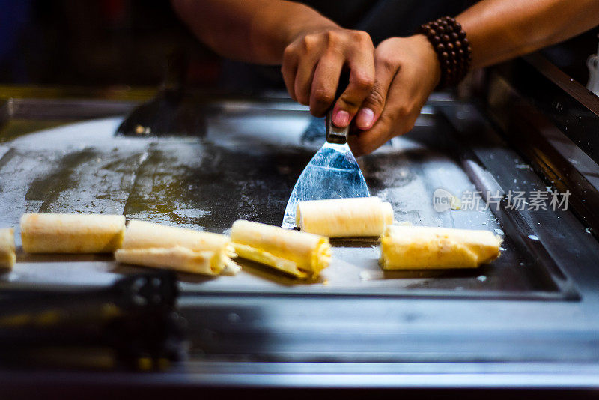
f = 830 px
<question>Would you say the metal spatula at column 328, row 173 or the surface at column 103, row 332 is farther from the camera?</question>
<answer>the metal spatula at column 328, row 173</answer>
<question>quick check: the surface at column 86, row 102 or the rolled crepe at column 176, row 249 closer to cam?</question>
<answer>the rolled crepe at column 176, row 249</answer>
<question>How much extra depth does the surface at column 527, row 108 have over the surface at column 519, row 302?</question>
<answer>~18.4 centimeters</answer>
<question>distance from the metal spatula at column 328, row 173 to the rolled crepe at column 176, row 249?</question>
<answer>~13.7 centimeters</answer>
